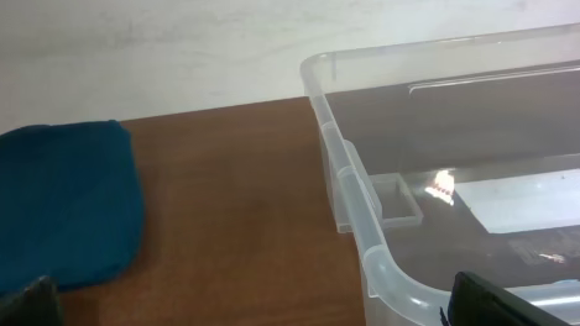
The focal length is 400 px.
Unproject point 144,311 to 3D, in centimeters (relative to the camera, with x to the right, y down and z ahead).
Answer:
(-11.2, 11.4, 30.1)

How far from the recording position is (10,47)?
1.766ft

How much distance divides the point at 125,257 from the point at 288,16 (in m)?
0.398

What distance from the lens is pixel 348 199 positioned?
18.3 cm

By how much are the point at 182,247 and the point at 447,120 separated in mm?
275

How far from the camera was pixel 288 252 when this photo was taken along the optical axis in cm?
34.6

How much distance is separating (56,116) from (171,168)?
0.866 feet

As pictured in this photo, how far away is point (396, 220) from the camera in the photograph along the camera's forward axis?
1.194ft

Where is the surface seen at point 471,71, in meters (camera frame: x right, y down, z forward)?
(0.162, -0.083, 0.370)

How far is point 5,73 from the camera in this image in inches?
21.84

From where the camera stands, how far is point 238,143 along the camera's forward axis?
20.37 inches

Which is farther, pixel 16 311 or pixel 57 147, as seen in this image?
pixel 57 147

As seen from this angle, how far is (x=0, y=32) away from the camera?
527mm

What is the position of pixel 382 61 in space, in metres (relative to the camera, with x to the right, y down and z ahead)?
(0.080, -0.089, 0.353)

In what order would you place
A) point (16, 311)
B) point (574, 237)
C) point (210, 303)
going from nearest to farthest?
point (16, 311)
point (210, 303)
point (574, 237)

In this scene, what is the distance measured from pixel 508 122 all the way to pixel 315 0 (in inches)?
11.94

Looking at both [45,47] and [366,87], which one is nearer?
[366,87]

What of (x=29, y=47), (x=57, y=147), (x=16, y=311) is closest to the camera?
(x=16, y=311)

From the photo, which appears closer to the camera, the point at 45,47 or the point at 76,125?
the point at 76,125

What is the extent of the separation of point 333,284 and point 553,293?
7.45 inches

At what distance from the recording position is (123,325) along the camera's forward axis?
291mm

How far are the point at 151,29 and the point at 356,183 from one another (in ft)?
1.551

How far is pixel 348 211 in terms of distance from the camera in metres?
0.176
